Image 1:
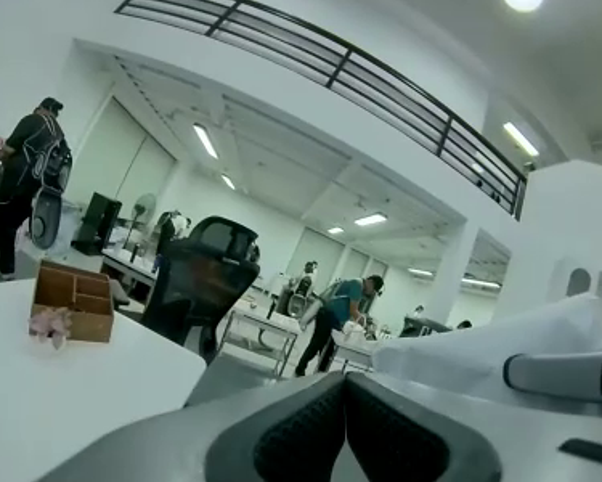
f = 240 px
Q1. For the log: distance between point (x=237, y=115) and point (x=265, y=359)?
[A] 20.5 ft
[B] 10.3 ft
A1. [B] 10.3 ft

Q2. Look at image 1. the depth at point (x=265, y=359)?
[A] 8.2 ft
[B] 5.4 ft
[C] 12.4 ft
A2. [A] 8.2 ft

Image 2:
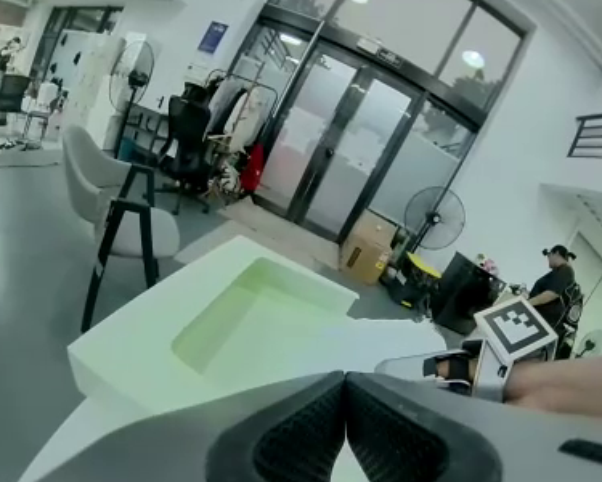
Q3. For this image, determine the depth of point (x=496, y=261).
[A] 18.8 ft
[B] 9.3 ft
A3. [B] 9.3 ft

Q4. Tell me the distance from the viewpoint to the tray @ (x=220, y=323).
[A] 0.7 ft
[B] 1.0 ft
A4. [B] 1.0 ft

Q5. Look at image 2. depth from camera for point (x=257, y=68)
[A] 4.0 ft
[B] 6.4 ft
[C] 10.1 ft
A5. [C] 10.1 ft

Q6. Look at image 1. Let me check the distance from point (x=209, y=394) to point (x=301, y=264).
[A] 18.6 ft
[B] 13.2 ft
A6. [B] 13.2 ft

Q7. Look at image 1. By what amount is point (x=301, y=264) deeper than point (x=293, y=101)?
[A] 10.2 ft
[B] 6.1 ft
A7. [A] 10.2 ft

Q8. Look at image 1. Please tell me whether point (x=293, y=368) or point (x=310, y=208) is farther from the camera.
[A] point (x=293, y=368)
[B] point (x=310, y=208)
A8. [B] point (x=310, y=208)

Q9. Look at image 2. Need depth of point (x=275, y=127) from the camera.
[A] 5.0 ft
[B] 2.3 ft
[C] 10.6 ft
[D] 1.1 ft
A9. [C] 10.6 ft

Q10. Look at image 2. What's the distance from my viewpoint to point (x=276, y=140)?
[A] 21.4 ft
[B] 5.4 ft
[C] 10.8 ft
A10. [C] 10.8 ft

